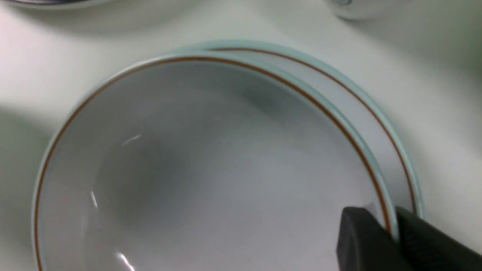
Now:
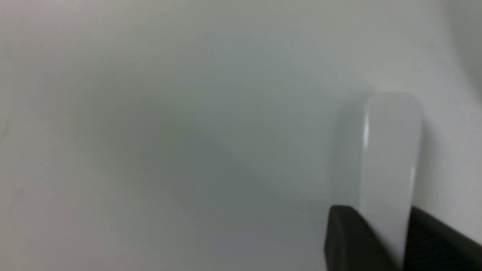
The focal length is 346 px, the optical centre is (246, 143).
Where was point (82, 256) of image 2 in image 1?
out of view
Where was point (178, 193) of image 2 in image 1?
out of view
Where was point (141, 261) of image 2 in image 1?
out of view
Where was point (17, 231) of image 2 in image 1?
out of view
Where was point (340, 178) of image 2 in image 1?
out of view
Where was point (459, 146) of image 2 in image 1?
out of view
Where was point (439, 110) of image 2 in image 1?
out of view
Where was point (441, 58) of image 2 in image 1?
out of view
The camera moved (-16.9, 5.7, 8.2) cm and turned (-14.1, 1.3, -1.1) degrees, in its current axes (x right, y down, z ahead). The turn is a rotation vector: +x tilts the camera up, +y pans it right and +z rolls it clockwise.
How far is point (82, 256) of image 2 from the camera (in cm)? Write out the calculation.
Match in image 1: out of view, so can't triangulate
Depth ≈ 13.1 cm
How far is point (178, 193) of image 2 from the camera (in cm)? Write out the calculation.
Match in image 1: out of view, so can't triangulate
Depth ≈ 12.8 cm
